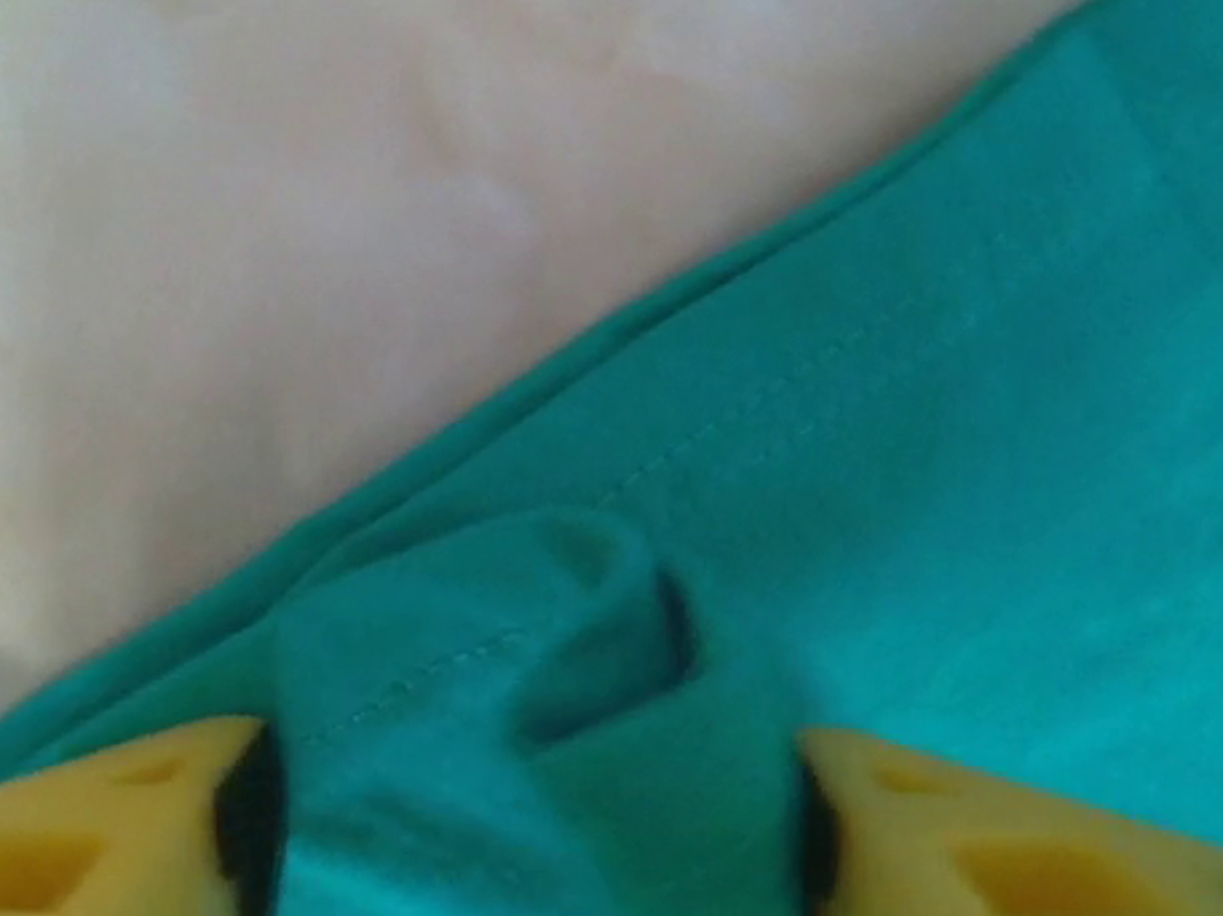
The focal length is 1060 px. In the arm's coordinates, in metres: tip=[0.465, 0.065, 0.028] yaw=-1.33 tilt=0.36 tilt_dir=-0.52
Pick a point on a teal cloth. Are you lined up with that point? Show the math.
Teal cloth: pixel (996, 467)
Where the gripper would land: (526, 773)
Offset right in the picture ≈ 0.053 m
Offset up in the picture ≈ 0.023 m
Picture right, in the arm's axes = (cos(yaw), sin(yaw)) = (cos(-1.33), sin(-1.33)) = (0.238, -0.971)
Picture up, in the arm's axes = (-sin(yaw), cos(yaw)) = (0.971, 0.238)
Move = offset right × picture right + offset up × picture up = 0.053 × (0.238, -0.971) + 0.023 × (0.971, 0.238) = (0.035, -0.046) m
New position = tip + move = (0.465, 0.065) + (0.035, -0.046) = (0.500, 0.019) m
Length of the move = √(0.035² + (-0.046)²) = 0.058 m
Lined up (within 0.02 m)? 0.058 ≥ 0.02, so no
